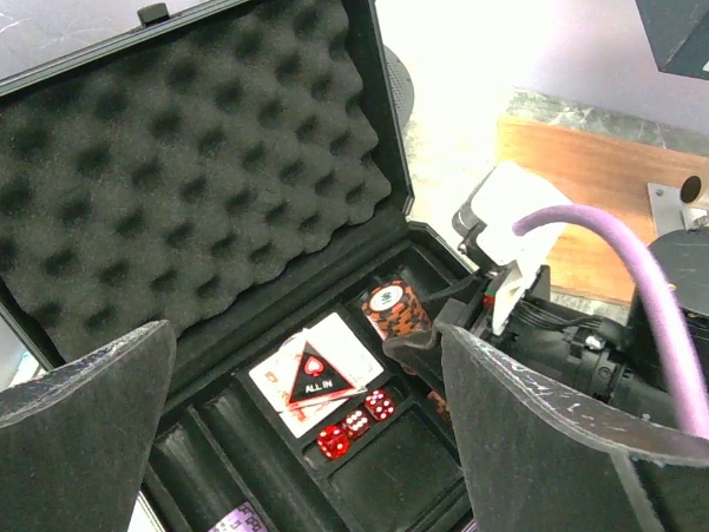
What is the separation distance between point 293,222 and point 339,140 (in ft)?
0.253

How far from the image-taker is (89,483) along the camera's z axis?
0.307 feet

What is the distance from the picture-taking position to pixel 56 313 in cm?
32.1

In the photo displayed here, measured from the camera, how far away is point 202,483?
14.53 inches

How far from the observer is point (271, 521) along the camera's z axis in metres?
0.353

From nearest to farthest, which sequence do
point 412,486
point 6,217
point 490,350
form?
1. point 490,350
2. point 6,217
3. point 412,486

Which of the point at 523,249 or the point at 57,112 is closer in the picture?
the point at 523,249

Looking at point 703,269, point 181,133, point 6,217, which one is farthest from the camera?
point 181,133

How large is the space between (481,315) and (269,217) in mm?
191

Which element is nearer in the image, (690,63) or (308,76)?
(690,63)

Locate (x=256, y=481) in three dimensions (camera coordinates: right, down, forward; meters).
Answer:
(-0.074, 0.162, 0.375)

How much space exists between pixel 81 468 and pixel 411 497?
0.347m

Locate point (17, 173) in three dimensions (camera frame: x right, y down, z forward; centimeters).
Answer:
(-19.7, -5.4, 28.5)

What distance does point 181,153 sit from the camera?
343 mm

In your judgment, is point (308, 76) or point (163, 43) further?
point (308, 76)

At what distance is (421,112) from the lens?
0.618 m

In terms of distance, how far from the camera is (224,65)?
0.340 meters

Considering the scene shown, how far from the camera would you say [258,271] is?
410 mm

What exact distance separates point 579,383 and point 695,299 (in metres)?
0.084

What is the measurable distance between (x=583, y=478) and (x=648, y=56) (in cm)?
67.7

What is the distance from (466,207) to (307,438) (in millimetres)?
230

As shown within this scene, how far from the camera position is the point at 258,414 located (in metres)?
0.394

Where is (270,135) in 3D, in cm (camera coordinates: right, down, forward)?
(-6.3, -9.8, 38.0)
